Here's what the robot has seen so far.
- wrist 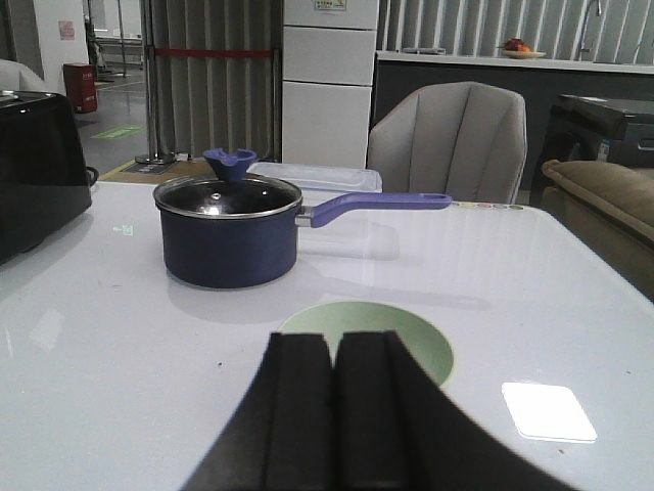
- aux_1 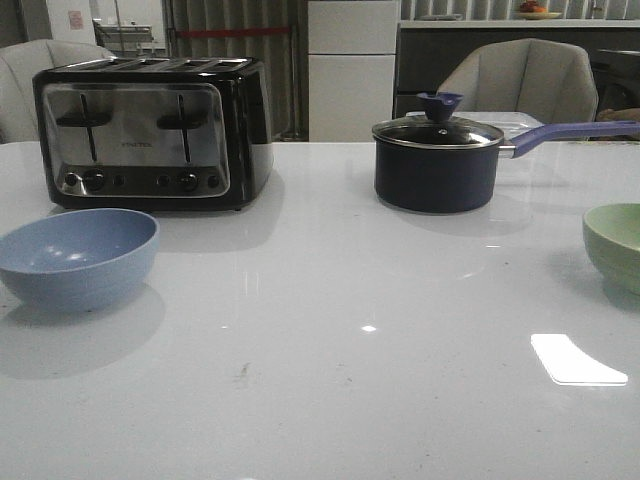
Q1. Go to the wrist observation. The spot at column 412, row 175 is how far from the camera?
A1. about 163.4 cm

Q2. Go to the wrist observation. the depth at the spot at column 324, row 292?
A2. about 57.2 cm

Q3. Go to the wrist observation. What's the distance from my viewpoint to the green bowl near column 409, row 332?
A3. about 42.2 cm

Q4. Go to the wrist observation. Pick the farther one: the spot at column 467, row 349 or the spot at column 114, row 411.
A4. the spot at column 467, row 349

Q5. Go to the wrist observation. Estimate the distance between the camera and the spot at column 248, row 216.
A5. about 53.4 cm

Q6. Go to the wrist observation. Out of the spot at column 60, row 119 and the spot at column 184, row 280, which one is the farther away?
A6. the spot at column 60, row 119

